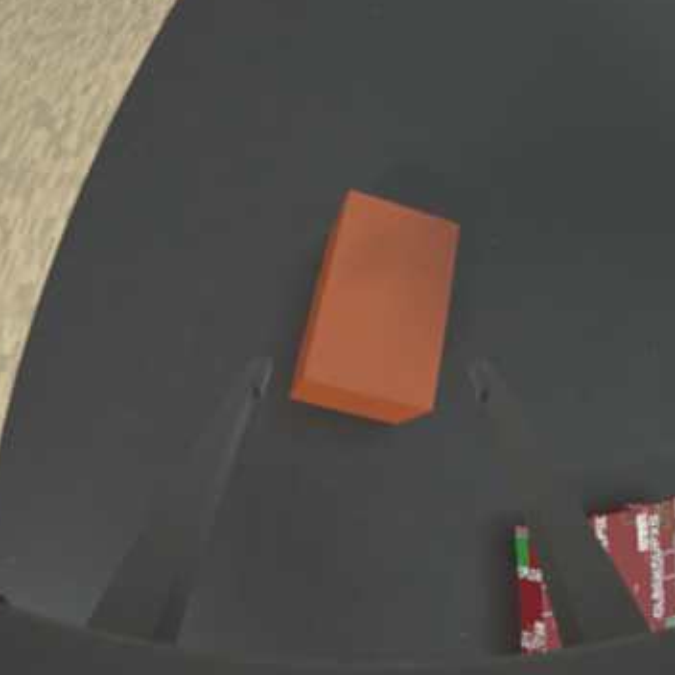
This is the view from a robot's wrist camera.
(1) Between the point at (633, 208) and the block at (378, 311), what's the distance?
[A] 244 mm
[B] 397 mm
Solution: [A] 244 mm
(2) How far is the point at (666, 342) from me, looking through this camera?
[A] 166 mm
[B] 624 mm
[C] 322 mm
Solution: [C] 322 mm
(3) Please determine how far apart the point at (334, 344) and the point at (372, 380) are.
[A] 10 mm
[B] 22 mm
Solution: [B] 22 mm
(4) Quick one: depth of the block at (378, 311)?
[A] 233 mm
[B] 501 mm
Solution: [A] 233 mm
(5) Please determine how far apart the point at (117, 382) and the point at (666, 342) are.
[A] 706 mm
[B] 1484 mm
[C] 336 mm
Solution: [C] 336 mm
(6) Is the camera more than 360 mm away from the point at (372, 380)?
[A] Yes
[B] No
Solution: [B] No
